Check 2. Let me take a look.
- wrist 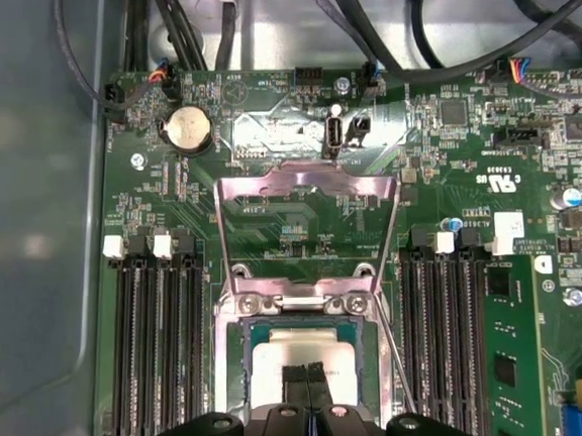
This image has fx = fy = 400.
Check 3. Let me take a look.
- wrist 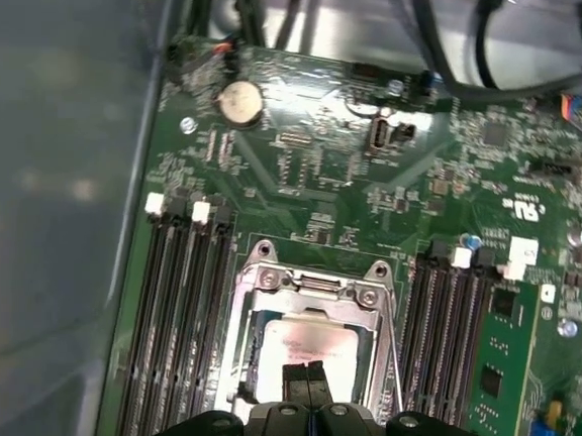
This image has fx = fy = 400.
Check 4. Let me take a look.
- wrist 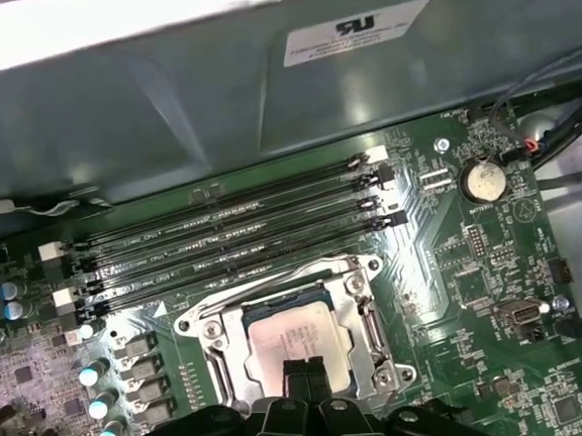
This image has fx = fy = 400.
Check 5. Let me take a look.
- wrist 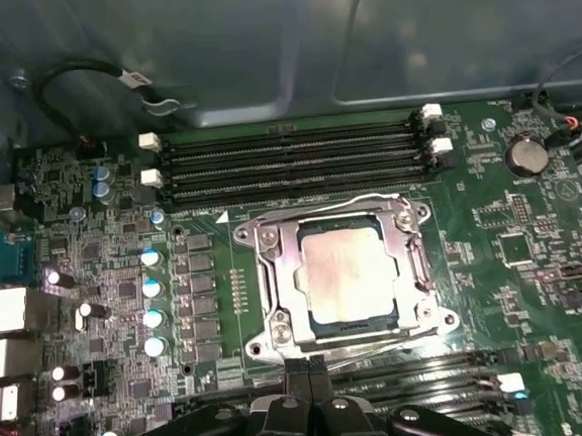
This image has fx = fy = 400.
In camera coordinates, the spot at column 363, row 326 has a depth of 190 mm.
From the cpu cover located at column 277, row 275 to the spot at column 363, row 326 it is 47 mm.
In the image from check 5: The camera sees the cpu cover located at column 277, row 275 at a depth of 192 mm.
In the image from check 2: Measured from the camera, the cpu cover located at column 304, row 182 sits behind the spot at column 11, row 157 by 59 mm.
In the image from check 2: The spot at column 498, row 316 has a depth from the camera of 163 mm.
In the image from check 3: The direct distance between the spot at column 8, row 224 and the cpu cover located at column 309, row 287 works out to 119 mm.
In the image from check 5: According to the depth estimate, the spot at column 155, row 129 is 214 mm from the camera.
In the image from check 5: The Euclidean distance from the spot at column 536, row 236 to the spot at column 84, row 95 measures 235 mm.
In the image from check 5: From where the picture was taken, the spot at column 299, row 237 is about 198 mm away.
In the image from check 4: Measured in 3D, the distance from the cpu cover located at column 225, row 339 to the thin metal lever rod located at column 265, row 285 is 31 mm.
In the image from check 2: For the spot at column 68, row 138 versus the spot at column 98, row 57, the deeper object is the spot at column 98, row 57.
